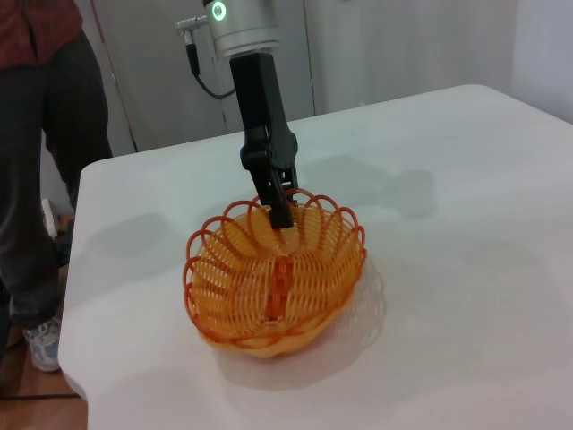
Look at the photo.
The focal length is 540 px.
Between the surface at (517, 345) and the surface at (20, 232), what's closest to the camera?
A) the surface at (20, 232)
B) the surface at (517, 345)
B)
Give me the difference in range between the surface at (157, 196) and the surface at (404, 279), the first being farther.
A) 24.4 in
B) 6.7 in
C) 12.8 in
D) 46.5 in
B)
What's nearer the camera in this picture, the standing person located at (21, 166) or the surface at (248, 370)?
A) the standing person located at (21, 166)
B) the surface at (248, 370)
B)
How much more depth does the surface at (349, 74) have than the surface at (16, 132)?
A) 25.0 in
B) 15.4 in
B)
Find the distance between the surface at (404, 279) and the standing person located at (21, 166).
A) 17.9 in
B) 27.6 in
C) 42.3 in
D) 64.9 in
C)
